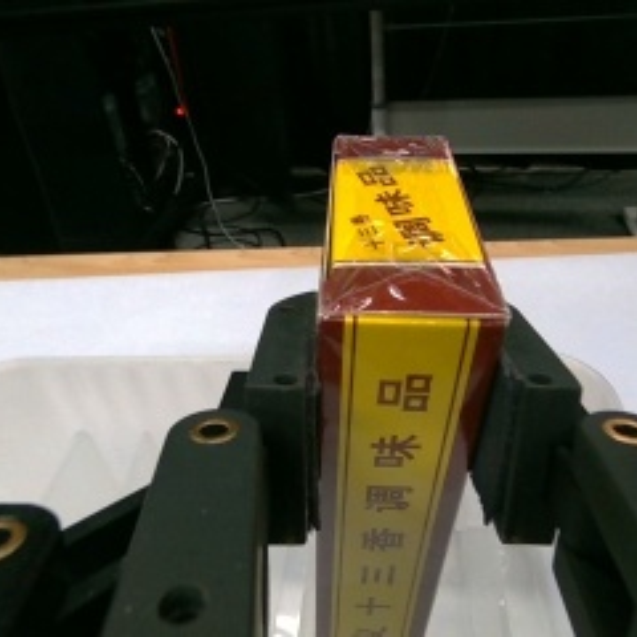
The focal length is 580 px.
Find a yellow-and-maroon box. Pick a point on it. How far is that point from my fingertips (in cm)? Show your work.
Where the fingertips would meet: pixel (381, 362), depth ≈ 11.2 cm
Yellow-and-maroon box: pixel (412, 311), depth ≈ 7.8 cm
Ahead = object depth - fingertip depth = 7.8 - 11.2 = -3.4 cm
Right of the fingertips ≈ 0.2 cm
Down from the fingertips ≈ -0.9 cm
Total distance = √(ahead² + right² + down²) = √((-3.4)² + 0.2² + (-0.9)²) = 3.5 cm
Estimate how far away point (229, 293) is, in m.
0.404
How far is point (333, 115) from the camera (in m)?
1.778
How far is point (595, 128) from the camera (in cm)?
153.2
